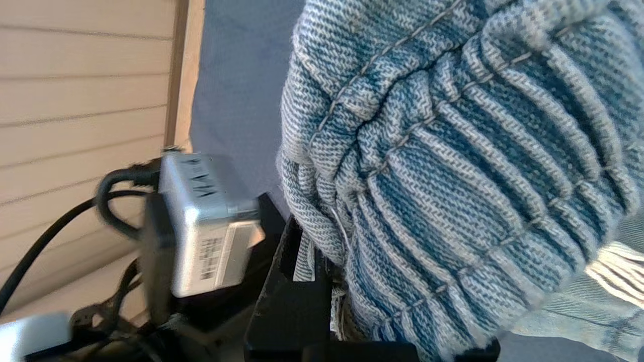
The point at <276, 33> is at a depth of eleven inches.
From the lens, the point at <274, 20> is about eleven inches away.
